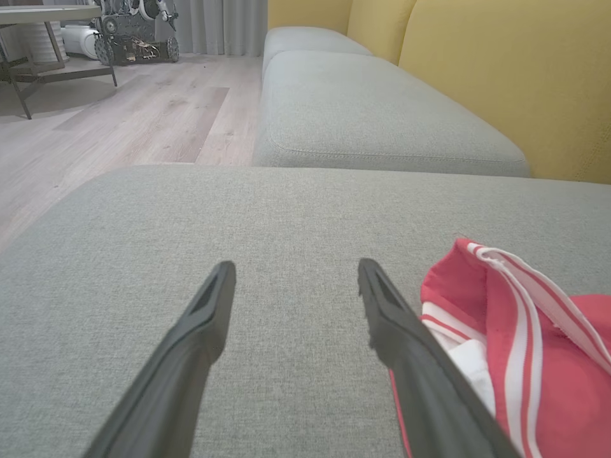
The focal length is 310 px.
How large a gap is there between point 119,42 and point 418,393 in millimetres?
3362

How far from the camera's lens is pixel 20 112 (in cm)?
155.2

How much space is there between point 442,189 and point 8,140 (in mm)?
1743

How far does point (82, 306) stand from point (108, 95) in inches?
84.78

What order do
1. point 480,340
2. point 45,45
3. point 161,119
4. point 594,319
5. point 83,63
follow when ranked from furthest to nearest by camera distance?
point 83,63 > point 45,45 > point 161,119 > point 594,319 > point 480,340

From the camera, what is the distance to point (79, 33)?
259.3cm

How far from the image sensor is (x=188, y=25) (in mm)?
3118

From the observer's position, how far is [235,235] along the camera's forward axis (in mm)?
287

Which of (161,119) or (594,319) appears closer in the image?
(594,319)

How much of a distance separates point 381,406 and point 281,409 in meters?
0.058

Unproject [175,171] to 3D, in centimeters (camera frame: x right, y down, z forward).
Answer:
(-17.4, -7.8, 41.5)

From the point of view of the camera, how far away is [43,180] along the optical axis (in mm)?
1045

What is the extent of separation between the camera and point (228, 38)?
3.239 m

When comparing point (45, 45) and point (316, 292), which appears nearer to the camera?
point (316, 292)

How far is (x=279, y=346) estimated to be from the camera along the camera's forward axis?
0.198 metres

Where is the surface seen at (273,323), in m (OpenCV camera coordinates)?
(-0.022, 0.065, 0.212)

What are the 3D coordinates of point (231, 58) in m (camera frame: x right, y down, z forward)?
(-0.742, -1.705, 3.134)

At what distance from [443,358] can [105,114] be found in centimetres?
198.1

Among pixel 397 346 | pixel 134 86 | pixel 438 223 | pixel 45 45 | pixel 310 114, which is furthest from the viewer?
pixel 45 45

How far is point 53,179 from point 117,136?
0.421 m

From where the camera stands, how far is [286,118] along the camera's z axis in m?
0.666

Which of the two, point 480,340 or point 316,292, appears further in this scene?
point 316,292

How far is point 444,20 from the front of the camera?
107.5 cm
